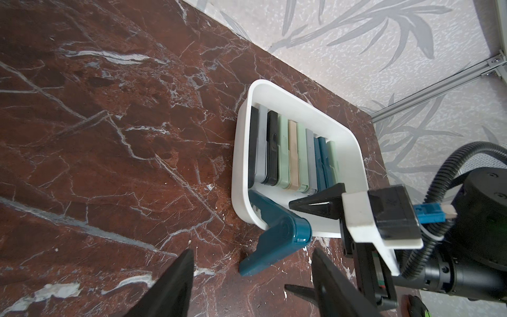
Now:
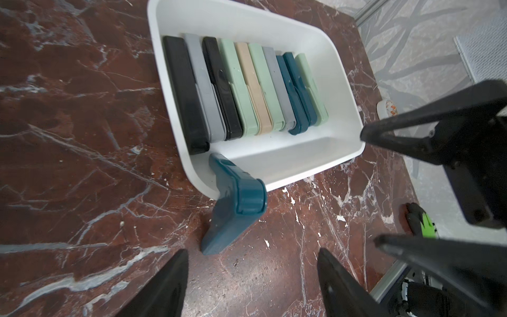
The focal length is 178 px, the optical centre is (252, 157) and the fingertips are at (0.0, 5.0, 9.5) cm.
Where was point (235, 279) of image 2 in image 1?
out of view
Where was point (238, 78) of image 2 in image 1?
[284, 143]
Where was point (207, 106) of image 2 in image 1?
[259, 154]
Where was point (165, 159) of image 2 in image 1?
[226, 198]
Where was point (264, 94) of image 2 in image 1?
[299, 160]
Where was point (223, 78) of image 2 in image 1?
[274, 140]
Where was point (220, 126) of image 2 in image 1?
[263, 171]
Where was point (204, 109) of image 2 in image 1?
[257, 156]
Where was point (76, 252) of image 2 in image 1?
[157, 256]
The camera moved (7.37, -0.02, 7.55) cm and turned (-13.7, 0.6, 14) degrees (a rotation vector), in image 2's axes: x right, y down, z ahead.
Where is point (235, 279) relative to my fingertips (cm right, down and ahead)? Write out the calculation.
In image 1: out of view, so can't triangulate
Depth ≈ 23.9 cm
Right of the camera ≈ -2.3 cm
Down from the camera ≈ 15.4 cm
Offset = (right, down, depth) - fingertips = (-2.3, 15.4, 23.9) - (0.0, 5.0, 9.5) = (-2.3, 10.4, 14.4) cm
Between the fingers? no
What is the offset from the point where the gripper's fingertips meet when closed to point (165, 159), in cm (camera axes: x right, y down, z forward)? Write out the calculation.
In image 1: (226, 198)
Lens distortion: small
Corrected for the turn = (226, 198) rotated by (13.7, -0.6, -14) degrees = (230, 160)
Parallax in x = 230 - 165 = 65 px
Pixels from centre = 230 - 252 = -22 px
Depth = (focal length * move right - pixels from centre * move ahead) / parallax = (178 * 7.37 - (-22) * 7.55) / 65 = (1311.86 - (-166.1)) / 65 = 1477.96 / 65 = 22.7 cm
Right of the camera = (x - centre x) * depth / focal length = (165 - 252) * 22.7 / 178 = -11.1 cm
Down from the camera = (y - centre y) * depth / focal length = (159 - 157) * 22.7 / 178 = 0.3 cm
Offset = (right, down, depth) - fingertips = (-11.1, 0.3, 22.7) - (0.0, 5.0, 9.5) = (-11.1, -4.7, 13.2) cm
Between the fingers? no
